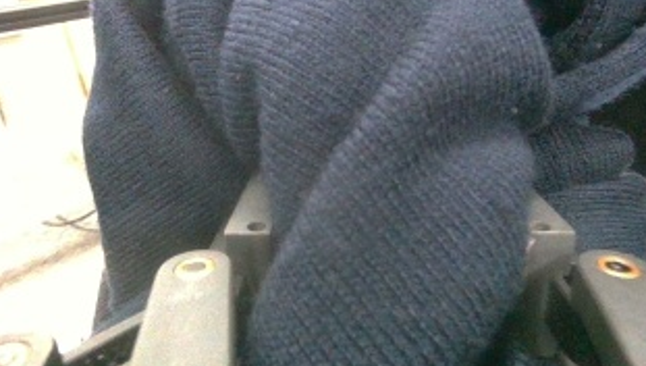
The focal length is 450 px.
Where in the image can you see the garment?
[395, 152]

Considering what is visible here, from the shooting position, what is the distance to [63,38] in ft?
4.152

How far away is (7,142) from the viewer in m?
1.278

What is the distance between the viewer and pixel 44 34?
4.032 feet

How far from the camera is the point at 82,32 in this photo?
4.246ft
